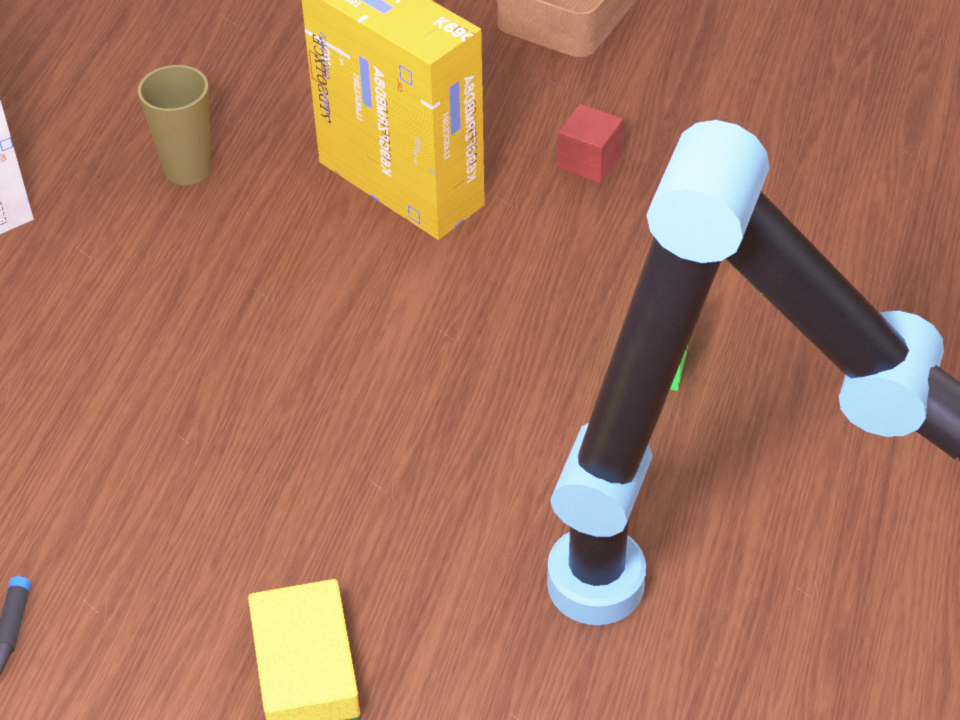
distance camera the box seen at (400, 104)
I need it in feet.
Answer:
5.5
Of the sponge seen at (304, 653) and the cup seen at (179, 121), which lies nearer to the camera?
Answer:
sponge
Find the real distance, not the image one, between the cube seen at (590, 143) and the box seen at (400, 104). I need it in feet.
Answer:
0.7
Work out how far the cube seen at (590, 143) is from the camera's viewpoint. I need it in feet.
Answer:
5.8
